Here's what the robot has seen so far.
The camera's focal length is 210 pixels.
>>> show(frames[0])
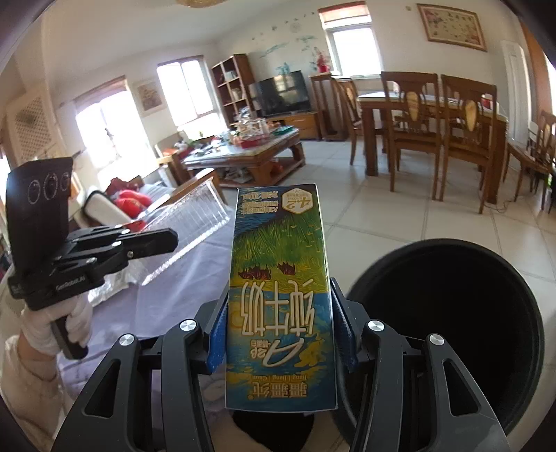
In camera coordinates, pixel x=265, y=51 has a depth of 2.85 meters.
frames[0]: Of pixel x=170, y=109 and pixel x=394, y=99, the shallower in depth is pixel x=394, y=99.
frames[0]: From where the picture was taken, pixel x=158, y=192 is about 2.01 meters away.
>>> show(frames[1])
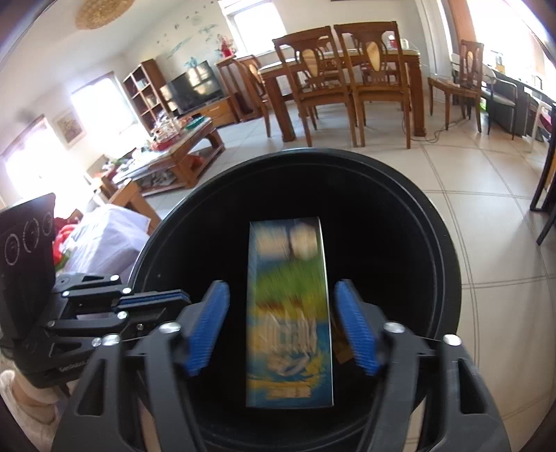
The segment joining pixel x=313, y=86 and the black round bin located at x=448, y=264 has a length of 1.79 meters.
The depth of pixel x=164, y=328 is 0.08 meters.
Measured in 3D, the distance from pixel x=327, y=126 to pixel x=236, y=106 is 1.63 meters.
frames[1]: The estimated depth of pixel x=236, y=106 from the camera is 2.77 meters.
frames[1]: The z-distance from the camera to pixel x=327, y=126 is 1.92 meters.
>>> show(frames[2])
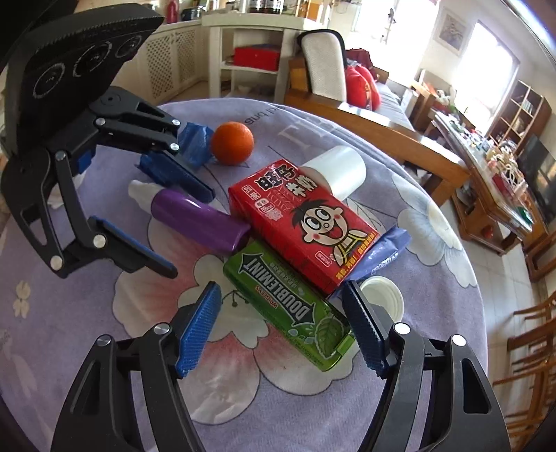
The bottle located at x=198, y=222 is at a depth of 0.13 meters.
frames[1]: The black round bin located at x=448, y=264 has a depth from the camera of 0.11 meters.
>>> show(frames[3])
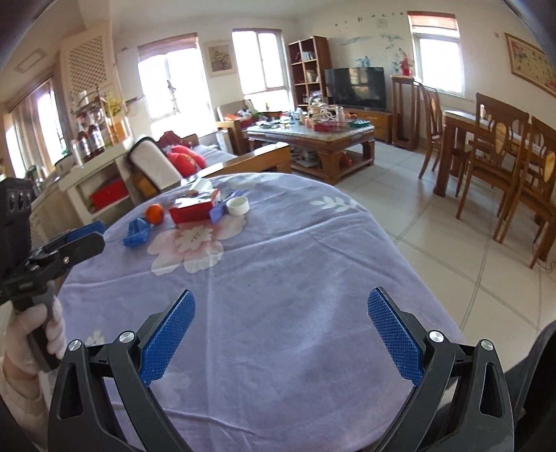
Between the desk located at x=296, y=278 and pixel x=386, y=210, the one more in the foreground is the desk located at x=296, y=278.
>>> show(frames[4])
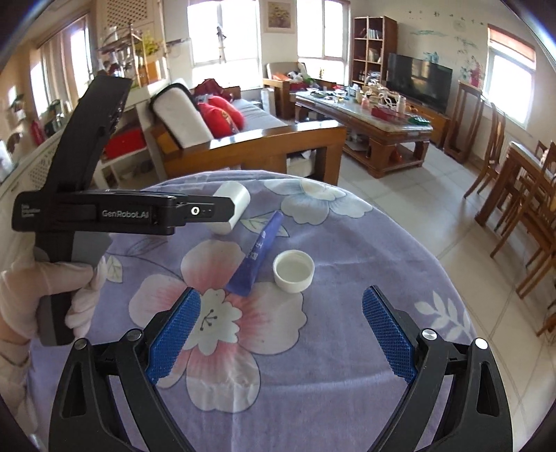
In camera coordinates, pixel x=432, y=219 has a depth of 1.23 meters.
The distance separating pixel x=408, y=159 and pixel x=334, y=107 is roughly 0.82 meters.
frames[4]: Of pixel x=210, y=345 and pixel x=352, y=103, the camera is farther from pixel x=352, y=103.
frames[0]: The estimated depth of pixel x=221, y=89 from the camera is 3.55 meters.
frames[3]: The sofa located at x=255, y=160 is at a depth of 1.10 meters.
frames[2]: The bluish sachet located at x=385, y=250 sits 0.14 meters from the camera.
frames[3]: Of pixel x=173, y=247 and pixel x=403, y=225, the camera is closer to pixel x=173, y=247.
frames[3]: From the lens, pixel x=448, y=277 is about 0.89 meters away.
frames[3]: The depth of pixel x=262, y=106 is 3.35 meters.
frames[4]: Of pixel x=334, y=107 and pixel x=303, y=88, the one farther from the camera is pixel x=303, y=88.
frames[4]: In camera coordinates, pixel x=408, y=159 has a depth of 1.64 meters.
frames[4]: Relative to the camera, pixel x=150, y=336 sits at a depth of 0.07 meters.
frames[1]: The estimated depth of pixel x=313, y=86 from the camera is 1.42 meters.
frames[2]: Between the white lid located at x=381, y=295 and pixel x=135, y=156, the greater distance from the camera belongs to pixel x=135, y=156.
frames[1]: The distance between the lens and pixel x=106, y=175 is 2.30 meters.
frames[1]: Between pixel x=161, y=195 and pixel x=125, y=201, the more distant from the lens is pixel x=161, y=195.
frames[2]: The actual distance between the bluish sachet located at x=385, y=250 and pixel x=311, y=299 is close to 0.07 meters.
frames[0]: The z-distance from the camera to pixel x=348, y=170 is 2.05 meters.
